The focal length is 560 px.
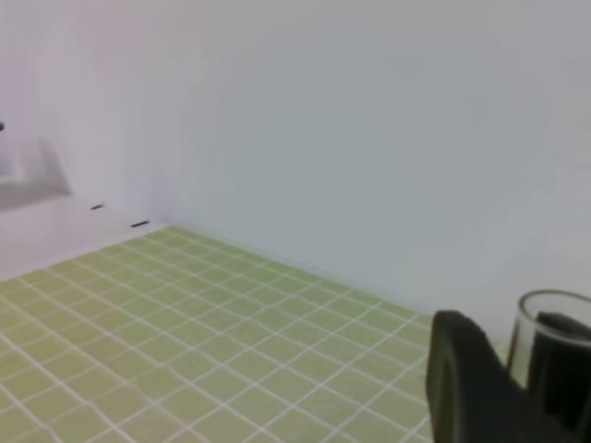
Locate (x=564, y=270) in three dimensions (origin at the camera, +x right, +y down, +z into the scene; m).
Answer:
(0.259, 0.031, 0.526)

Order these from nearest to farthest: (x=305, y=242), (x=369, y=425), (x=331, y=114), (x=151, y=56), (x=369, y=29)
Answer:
1. (x=369, y=425)
2. (x=369, y=29)
3. (x=331, y=114)
4. (x=305, y=242)
5. (x=151, y=56)

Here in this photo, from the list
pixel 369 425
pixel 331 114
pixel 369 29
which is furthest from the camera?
pixel 331 114

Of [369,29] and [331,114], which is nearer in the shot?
[369,29]

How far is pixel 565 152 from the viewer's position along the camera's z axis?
49.4 centimetres

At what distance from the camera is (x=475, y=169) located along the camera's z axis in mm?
555

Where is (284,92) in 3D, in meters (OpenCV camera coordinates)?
(-0.001, -0.178, 0.691)

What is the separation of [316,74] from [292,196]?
162 mm

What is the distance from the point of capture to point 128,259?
0.806m

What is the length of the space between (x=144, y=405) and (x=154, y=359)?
0.235ft

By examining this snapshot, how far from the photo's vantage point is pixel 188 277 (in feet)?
2.438

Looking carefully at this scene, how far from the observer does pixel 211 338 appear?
1.966 ft

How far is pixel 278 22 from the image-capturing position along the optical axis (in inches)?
26.09

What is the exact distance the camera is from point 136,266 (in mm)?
783

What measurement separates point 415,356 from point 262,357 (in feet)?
0.498

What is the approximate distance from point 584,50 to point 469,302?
0.886ft

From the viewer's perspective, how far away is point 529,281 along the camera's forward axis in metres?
0.552

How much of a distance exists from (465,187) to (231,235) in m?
0.390

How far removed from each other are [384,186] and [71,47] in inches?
26.31

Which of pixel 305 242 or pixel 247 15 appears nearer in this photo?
pixel 247 15

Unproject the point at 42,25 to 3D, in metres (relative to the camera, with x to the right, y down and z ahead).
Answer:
(-0.449, -0.390, 1.042)

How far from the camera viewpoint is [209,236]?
88.8 centimetres
